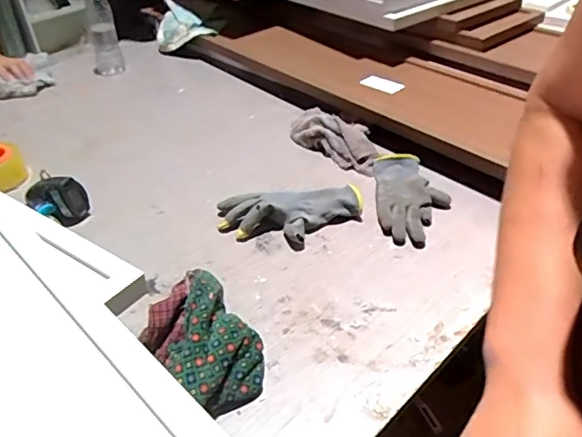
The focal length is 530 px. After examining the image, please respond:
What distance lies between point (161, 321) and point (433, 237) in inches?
14.97

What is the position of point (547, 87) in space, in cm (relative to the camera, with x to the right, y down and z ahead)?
(17.8, -9.1, 36.8)

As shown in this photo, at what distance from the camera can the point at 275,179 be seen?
2.746ft

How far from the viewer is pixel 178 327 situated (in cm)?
54.2

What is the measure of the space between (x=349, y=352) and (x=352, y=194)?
24.5 centimetres

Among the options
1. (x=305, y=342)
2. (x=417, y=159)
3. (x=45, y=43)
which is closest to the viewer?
(x=305, y=342)

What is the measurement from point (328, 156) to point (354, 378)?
1.388 feet

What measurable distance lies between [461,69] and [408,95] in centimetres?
12.3

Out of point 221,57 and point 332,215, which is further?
point 221,57

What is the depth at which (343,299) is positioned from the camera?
631mm

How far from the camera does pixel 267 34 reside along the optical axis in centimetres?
113.0

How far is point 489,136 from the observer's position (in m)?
0.931

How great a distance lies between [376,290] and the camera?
64.0 cm

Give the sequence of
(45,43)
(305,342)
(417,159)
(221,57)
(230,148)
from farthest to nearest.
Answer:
1. (45,43)
2. (221,57)
3. (230,148)
4. (417,159)
5. (305,342)

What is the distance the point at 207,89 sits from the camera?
1.060 m

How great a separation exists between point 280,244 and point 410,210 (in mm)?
186

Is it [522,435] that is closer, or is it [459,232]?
[522,435]

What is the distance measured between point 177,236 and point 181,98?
414 millimetres

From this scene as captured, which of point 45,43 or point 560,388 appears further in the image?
point 45,43

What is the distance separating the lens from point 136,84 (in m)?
1.075

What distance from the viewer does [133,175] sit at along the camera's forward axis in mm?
806

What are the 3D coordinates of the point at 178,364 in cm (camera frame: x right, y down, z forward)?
(-10.5, 13.6, 48.9)

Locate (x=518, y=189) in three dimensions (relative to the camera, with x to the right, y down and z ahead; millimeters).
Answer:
(161, -21, 376)
